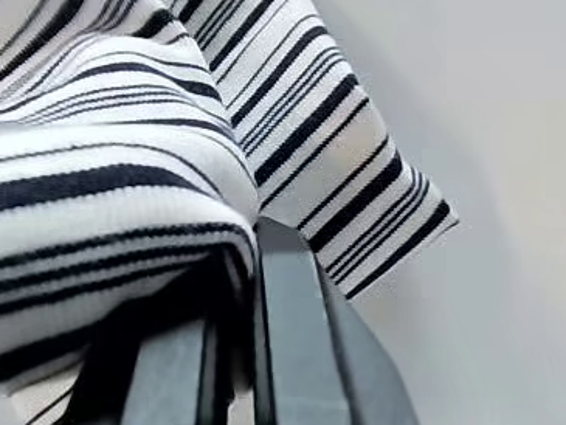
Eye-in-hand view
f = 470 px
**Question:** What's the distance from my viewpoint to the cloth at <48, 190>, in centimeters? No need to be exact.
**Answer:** 6 centimeters

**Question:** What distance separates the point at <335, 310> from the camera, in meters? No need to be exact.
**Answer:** 0.07 meters

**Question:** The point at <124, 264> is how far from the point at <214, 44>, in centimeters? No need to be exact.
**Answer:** 9 centimeters

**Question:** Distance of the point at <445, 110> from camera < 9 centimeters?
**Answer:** no

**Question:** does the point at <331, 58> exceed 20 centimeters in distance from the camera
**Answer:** no

